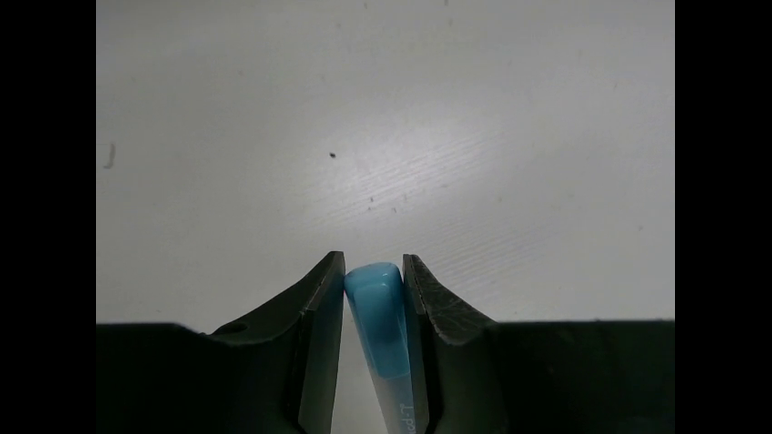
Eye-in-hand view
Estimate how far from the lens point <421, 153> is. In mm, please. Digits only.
280
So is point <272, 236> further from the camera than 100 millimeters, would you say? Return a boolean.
True
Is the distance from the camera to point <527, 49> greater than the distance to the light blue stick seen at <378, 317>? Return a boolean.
True
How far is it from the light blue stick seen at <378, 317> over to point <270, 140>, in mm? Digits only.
183
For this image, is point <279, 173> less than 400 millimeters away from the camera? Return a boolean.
True
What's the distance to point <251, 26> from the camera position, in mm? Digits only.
277
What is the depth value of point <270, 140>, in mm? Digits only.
268
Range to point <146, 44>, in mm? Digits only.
266
